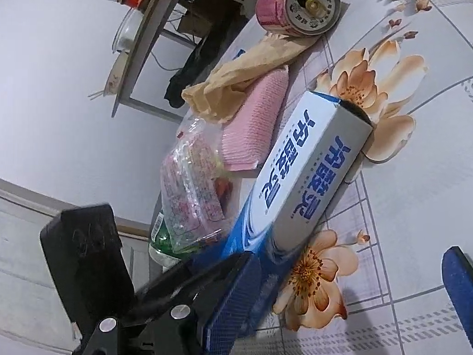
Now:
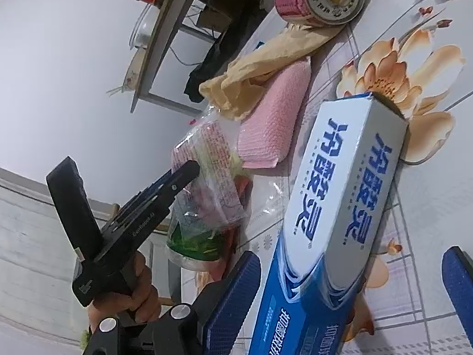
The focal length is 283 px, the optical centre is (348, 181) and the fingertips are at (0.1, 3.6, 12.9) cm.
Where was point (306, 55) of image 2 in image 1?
[284, 64]
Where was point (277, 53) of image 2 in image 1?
[257, 61]
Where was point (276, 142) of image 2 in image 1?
[256, 145]
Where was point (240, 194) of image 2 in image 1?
[220, 195]
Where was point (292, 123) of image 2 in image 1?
[270, 128]
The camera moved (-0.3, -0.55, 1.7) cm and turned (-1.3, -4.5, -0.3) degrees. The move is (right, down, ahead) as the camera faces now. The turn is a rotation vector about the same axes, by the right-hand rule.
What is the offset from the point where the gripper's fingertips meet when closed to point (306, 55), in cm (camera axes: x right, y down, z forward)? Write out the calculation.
Match in image 1: (284, 64)
Lens distortion: too large to triangulate
Estimated depth ≈ 24.7 cm
Right of the camera ≈ -4.0 cm
Down from the camera ≈ -11.9 cm
Offset = (right, down, depth) − fingertips = (-4.0, -11.9, 24.7) − (0.1, 3.6, 12.9) = (-4.1, -15.5, 11.8) cm
Between the fingers? no
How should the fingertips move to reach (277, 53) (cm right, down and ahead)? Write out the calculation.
Match in image 1: (257, 61)
Lens distortion: too large to triangulate
Estimated depth ≈ 24.0 cm
Right of the camera ≈ -6.6 cm
Down from the camera ≈ -11.9 cm
Offset = (right, down, depth) − fingertips = (-6.6, -11.9, 24.0) − (0.1, 3.6, 12.9) = (-6.7, -15.5, 11.1) cm
Between the fingers? no
